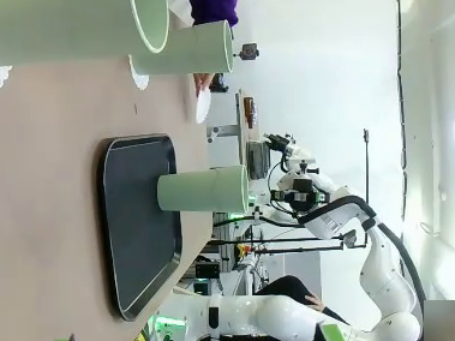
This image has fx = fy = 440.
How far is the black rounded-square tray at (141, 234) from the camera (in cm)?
69.7
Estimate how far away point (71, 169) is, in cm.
48.7
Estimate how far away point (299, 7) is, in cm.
343.0
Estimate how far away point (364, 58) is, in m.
3.47
